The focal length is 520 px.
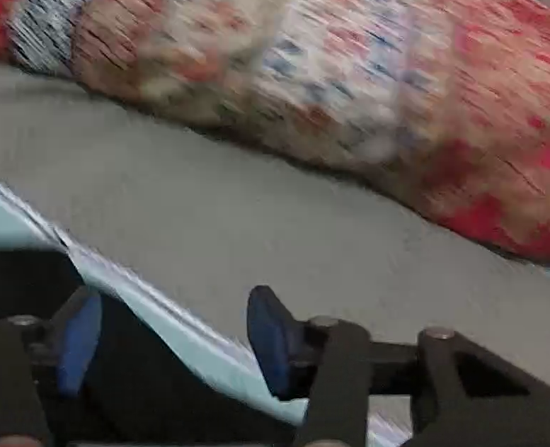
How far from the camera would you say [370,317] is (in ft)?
1.47

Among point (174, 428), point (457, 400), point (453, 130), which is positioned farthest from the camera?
point (453, 130)

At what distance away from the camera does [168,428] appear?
266mm

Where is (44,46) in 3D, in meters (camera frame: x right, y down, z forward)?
(-0.256, -0.199, 0.531)

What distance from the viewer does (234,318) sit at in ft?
1.35

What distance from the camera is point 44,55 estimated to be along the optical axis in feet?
1.76

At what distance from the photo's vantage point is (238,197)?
0.52m

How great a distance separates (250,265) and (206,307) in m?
0.07

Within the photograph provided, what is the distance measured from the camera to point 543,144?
453mm

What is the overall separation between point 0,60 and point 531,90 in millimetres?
608

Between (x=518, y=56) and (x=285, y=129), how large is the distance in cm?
27.3

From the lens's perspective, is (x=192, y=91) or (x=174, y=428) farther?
(x=192, y=91)

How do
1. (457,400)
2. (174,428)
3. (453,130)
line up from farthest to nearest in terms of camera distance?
(453,130) → (174,428) → (457,400)

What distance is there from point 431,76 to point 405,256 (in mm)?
176

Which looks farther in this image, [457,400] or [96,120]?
[96,120]

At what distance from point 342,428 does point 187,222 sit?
422 mm

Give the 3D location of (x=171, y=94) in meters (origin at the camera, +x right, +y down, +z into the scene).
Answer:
(-0.101, -0.128, 0.509)

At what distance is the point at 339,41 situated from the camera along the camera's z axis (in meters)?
0.52

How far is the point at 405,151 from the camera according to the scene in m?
0.49

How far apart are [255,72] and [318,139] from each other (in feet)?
0.29

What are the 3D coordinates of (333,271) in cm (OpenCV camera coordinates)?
(5.3, 4.3, 47.7)

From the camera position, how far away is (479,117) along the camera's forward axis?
0.47m

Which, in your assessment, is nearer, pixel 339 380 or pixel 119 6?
pixel 339 380
